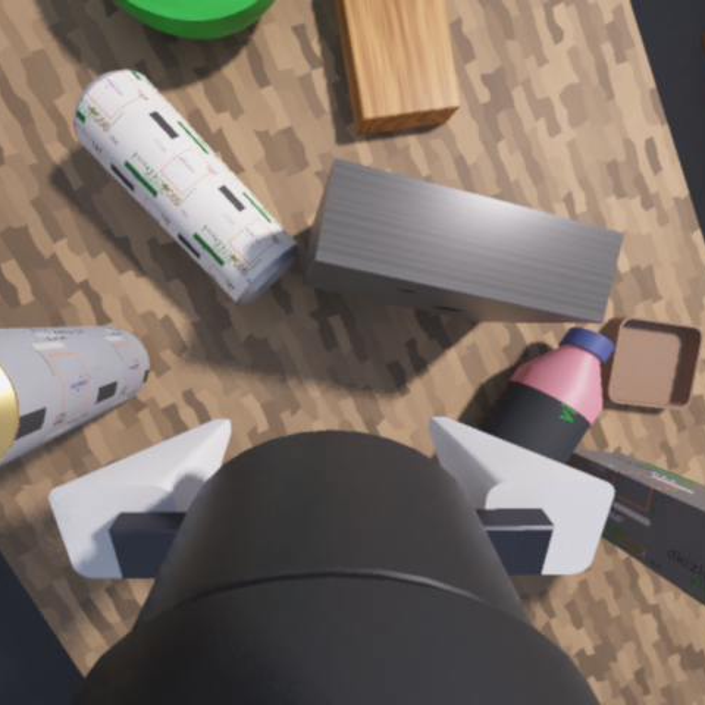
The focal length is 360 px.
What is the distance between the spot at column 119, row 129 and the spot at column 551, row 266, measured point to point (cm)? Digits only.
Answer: 22.7
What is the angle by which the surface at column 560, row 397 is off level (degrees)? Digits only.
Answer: 30
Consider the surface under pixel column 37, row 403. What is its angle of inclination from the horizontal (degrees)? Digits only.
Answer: 90
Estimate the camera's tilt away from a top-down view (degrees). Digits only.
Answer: 12
